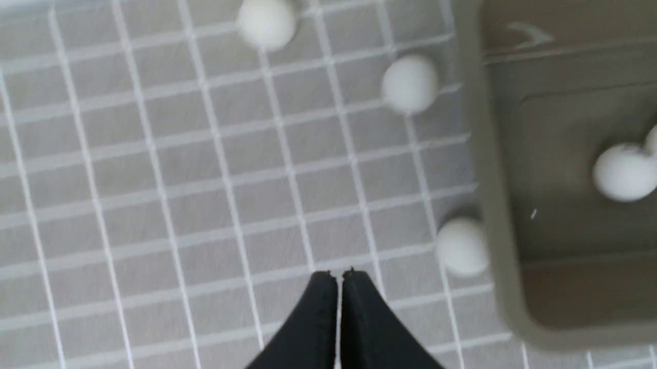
What distance is the spot at (407, 301) from the camera at in cm? Format: JSON
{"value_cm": 34.3}
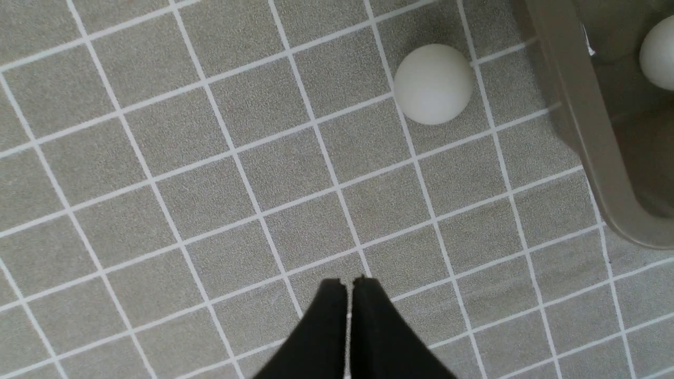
What distance is the spot at (398, 246) from the camera at in cm? Format: JSON
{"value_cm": 28.4}
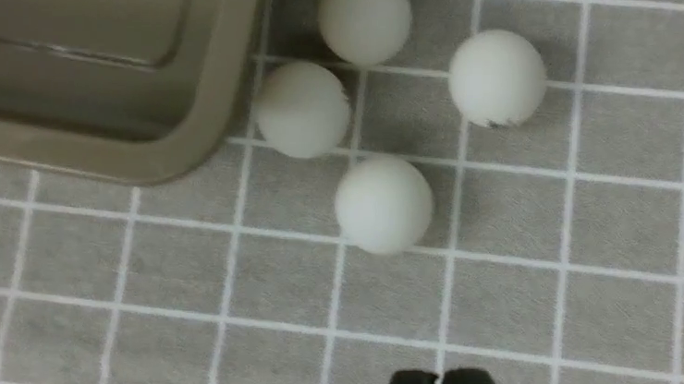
What distance is the spot at (671, 255) from the camera at in cm? Format: JSON
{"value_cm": 34.1}
